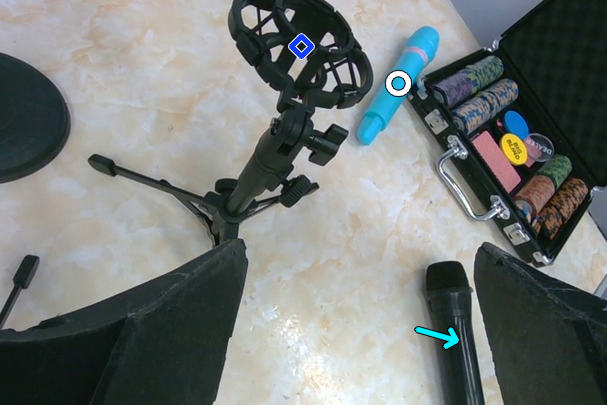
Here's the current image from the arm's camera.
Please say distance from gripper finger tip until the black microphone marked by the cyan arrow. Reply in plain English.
The fingertips are 29.6 cm from the black microphone marked by the cyan arrow.

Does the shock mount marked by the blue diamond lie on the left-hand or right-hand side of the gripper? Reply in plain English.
Left, that's it.

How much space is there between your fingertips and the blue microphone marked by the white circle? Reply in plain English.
Something like 39.6 cm.

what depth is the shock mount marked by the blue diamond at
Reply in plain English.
Somewhere near 22.9 cm.

